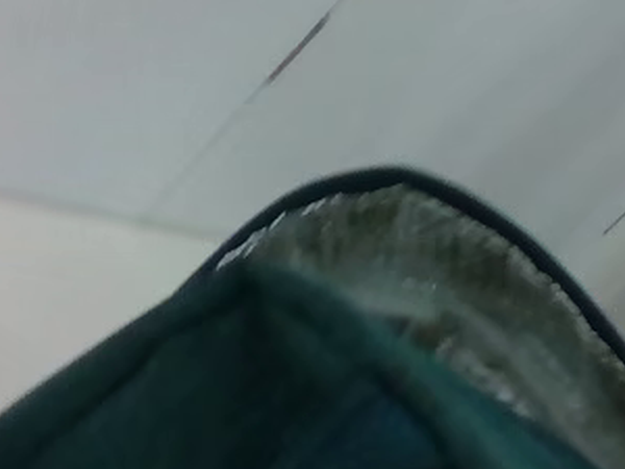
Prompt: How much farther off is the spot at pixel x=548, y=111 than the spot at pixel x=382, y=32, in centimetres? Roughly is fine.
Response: 25 cm

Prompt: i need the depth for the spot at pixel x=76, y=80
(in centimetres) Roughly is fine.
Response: 53 cm

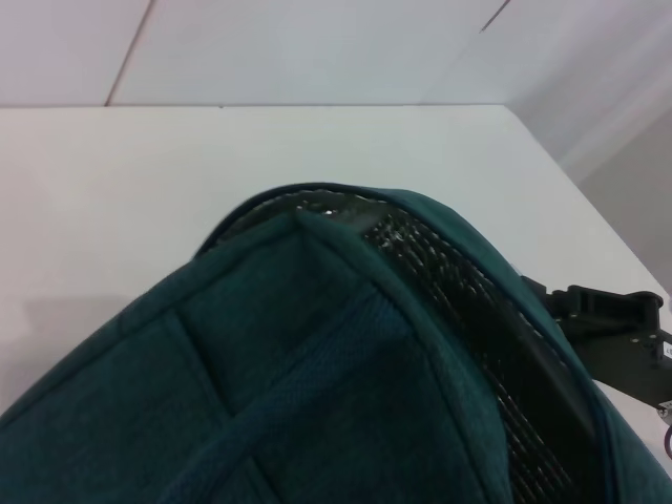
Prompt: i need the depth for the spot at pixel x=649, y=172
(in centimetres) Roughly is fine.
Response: 156 cm

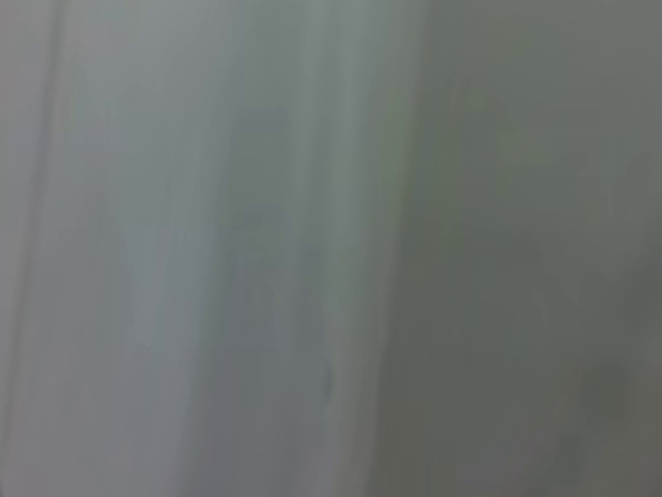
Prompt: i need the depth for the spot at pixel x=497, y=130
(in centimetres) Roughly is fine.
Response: 177 cm

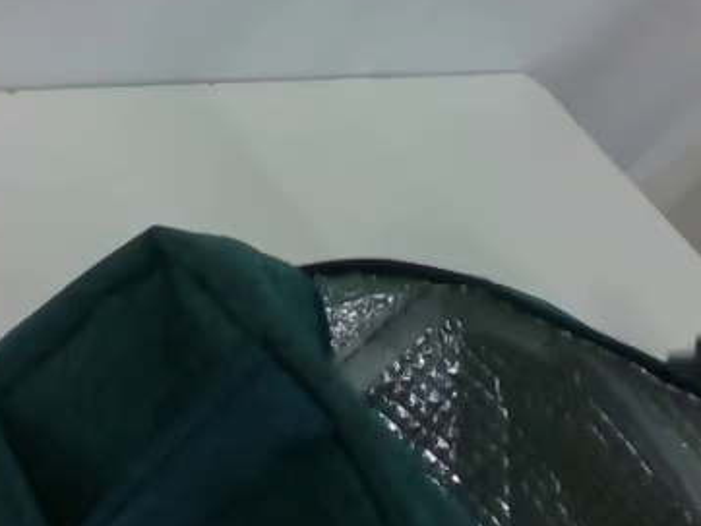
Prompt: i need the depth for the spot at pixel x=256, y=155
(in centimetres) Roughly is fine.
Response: 58 cm

